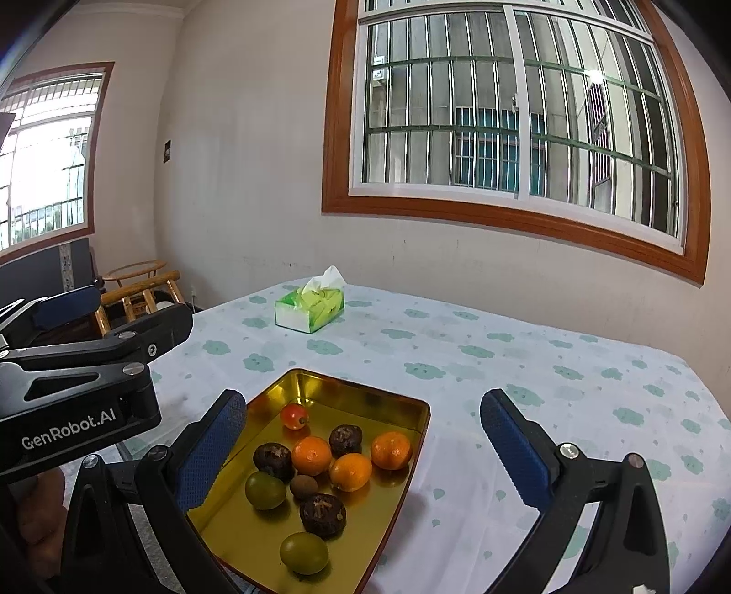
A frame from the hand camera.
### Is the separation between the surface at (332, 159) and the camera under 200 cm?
Yes.

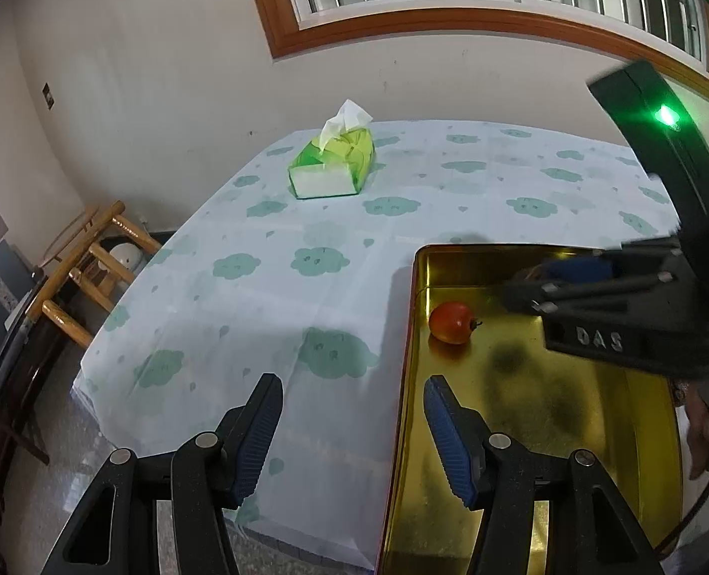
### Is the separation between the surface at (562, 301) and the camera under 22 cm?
Yes.

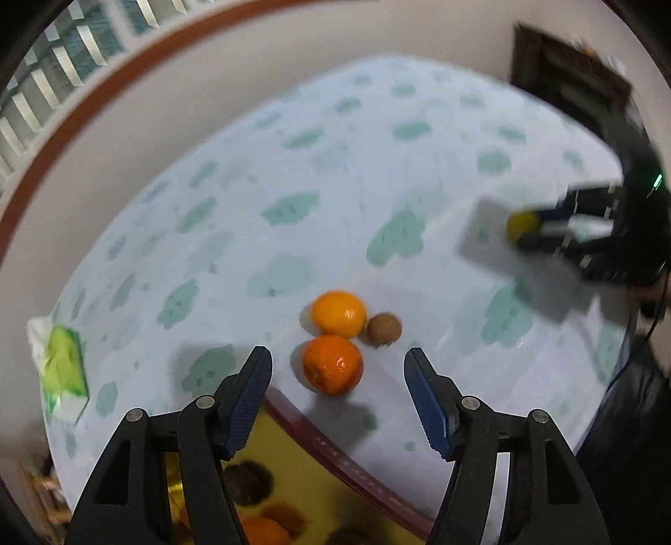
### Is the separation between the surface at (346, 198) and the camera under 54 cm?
Yes.

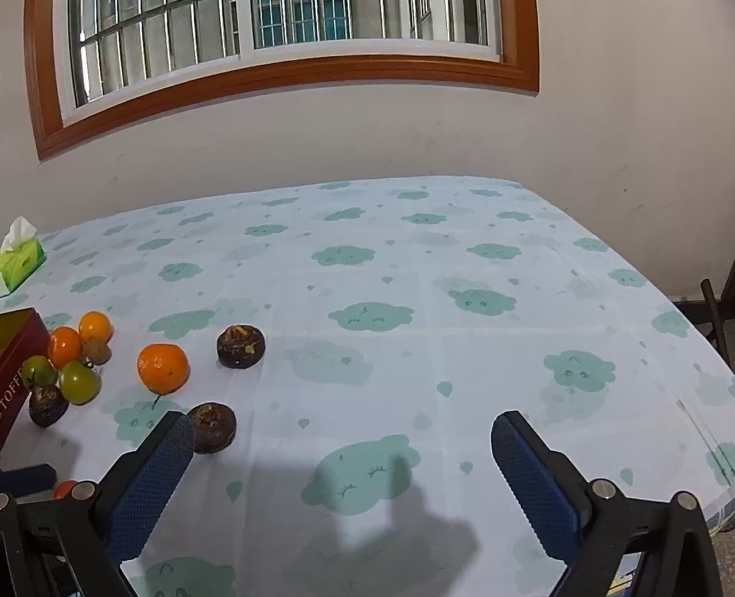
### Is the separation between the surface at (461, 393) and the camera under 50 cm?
Yes.

